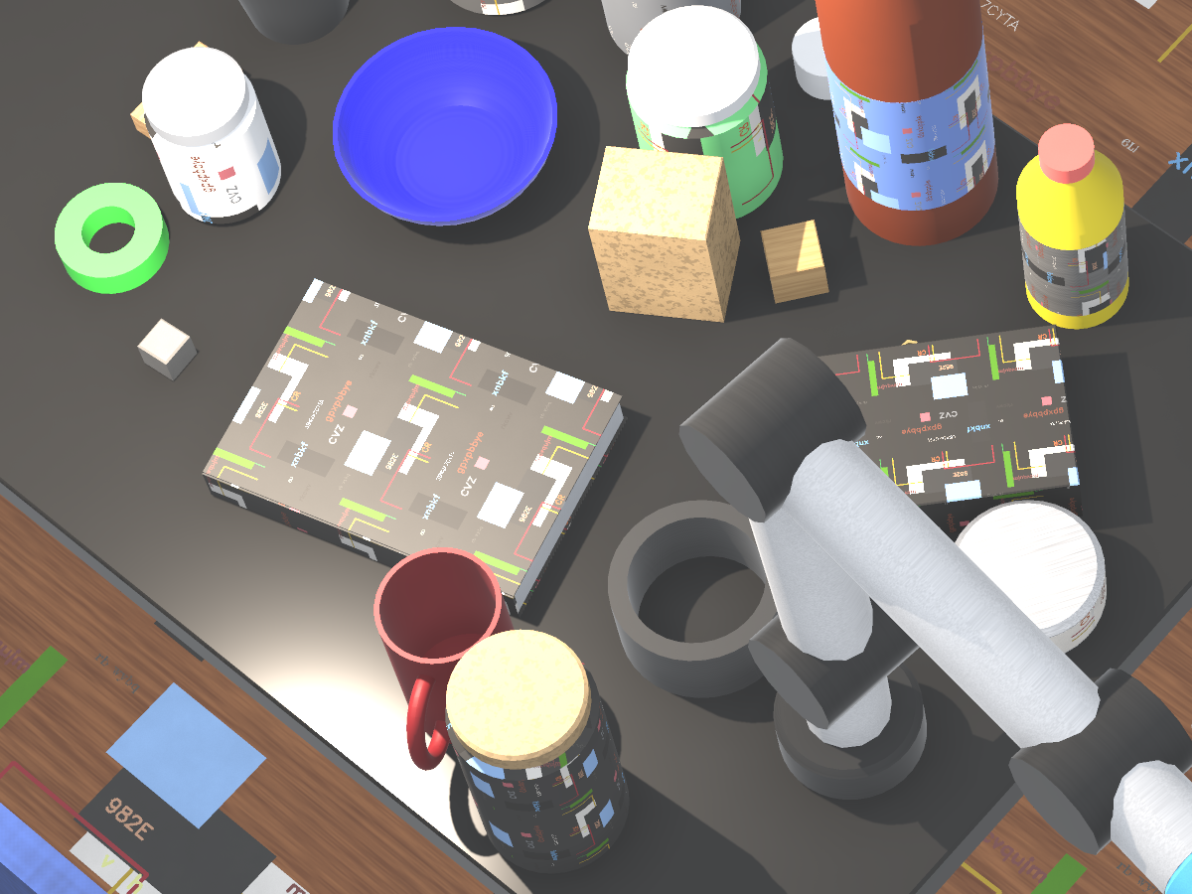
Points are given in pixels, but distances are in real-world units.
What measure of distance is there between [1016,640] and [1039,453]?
34.0cm

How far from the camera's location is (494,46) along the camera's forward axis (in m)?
2.737

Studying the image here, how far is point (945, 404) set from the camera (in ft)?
8.479

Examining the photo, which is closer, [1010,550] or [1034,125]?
[1010,550]

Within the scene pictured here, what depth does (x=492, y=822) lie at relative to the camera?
2486 mm

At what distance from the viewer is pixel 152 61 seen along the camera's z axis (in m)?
2.808

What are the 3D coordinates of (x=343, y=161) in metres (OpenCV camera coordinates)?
(-0.146, -0.165, 2.707)

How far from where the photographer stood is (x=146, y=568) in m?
2.647

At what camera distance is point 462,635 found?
2597 mm

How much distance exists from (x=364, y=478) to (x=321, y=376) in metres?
0.072

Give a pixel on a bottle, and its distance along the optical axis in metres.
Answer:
(1073, 230), 2.547 metres

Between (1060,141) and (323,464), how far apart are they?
453 mm

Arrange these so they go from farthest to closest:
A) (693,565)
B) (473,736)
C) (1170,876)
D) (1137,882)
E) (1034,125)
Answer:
(1034,125), (1137,882), (693,565), (473,736), (1170,876)

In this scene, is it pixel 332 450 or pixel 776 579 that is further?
pixel 332 450

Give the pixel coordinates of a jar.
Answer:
(211, 135)

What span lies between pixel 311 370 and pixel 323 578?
0.402 ft

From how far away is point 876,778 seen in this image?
250.1 cm

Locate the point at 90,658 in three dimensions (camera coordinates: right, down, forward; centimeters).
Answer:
(-37.1, 15.5, 344.4)

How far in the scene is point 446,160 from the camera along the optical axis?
2743mm
